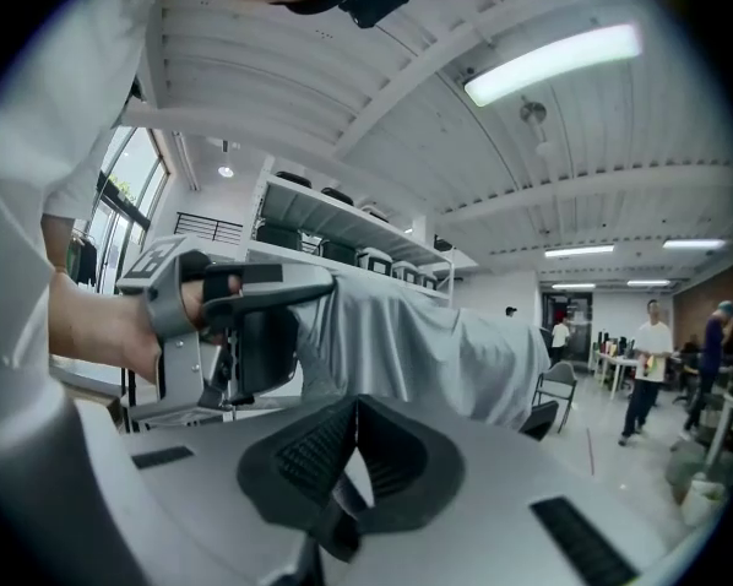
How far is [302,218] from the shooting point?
141.9 cm

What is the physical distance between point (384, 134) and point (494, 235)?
274.9cm

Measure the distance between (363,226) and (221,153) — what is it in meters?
5.782

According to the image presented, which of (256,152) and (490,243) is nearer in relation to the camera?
(490,243)

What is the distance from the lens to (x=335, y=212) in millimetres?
1283

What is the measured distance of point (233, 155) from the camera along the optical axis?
3.975 meters

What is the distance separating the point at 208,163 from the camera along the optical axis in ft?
12.983

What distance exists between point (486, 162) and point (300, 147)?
6.455 feet

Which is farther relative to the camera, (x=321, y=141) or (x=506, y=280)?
(x=506, y=280)

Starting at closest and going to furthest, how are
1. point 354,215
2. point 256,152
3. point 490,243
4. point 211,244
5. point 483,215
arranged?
point 354,215, point 483,215, point 490,243, point 256,152, point 211,244

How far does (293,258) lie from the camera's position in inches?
40.47

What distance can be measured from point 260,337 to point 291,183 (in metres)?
1.180

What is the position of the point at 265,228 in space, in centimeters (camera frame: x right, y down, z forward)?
(-63.2, -41.0, 104.5)

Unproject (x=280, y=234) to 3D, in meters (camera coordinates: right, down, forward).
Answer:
(-0.553, -0.379, 1.100)

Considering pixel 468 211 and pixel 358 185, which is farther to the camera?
pixel 468 211

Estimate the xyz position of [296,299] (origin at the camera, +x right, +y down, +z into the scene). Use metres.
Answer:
(-0.059, 0.005, 0.149)

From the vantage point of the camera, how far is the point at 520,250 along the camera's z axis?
11.064 ft

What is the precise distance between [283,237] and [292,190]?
30.1cm

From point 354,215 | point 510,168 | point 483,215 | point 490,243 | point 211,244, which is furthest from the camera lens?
point 211,244

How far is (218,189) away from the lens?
4990 millimetres

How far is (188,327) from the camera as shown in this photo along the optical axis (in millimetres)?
97

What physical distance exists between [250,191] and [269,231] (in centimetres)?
649.7

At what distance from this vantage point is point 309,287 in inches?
6.00
